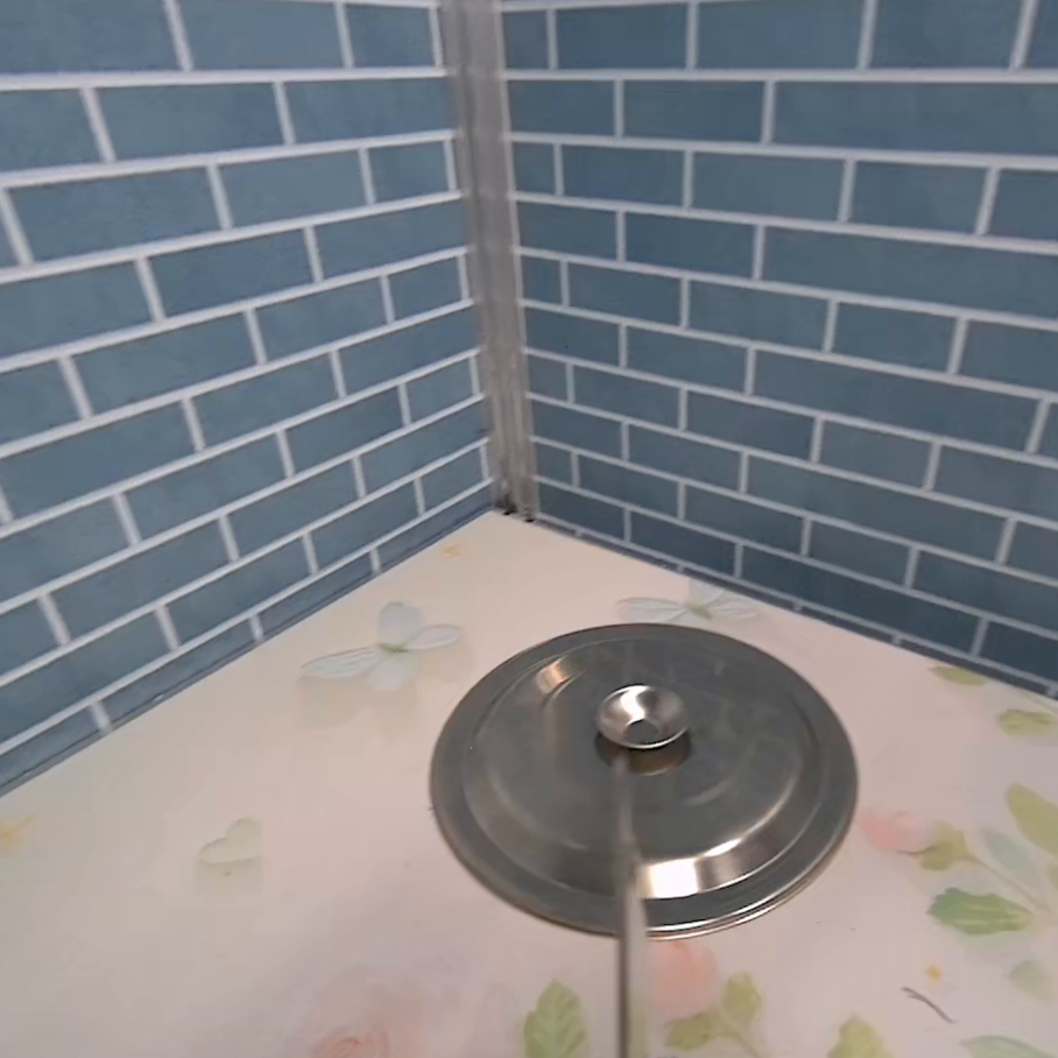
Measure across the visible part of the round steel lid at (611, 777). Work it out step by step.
Real span ≈ 25.3 cm
Edges: (431, 772), (855, 784)
Span in pixels = sqrt((855 - 431)^2 + (784 - 772)^2) = 424 px
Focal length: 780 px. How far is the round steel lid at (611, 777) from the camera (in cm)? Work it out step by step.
Depth = focal length * real span / span in pixels = 780 * 25.3 / 424 = 46.5 cm
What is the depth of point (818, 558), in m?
0.648
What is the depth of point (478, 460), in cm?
74.7
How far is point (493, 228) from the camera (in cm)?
64.8
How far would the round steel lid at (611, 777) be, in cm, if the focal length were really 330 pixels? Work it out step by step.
Depth = focal length * real span / span in pixels = 330 * 25.3 / 424 = 19.7 cm
